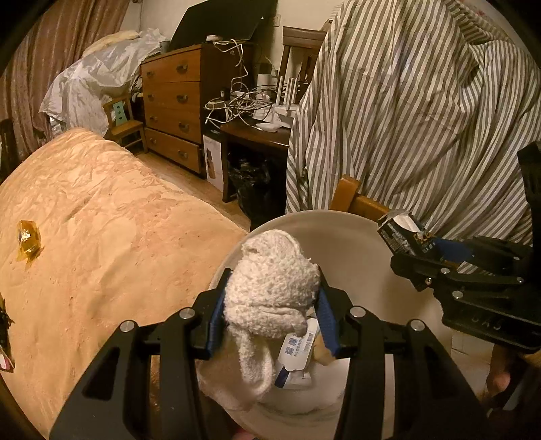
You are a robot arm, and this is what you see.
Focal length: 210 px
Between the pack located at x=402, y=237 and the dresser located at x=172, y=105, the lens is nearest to the pack.
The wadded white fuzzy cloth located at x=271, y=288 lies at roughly 90 mm from the camera.
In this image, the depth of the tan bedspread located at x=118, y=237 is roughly 208 mm.
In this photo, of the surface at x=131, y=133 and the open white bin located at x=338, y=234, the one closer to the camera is the open white bin located at x=338, y=234.
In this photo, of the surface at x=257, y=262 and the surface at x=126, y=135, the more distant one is the surface at x=126, y=135.
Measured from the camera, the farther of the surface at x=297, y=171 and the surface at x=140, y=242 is the surface at x=297, y=171.
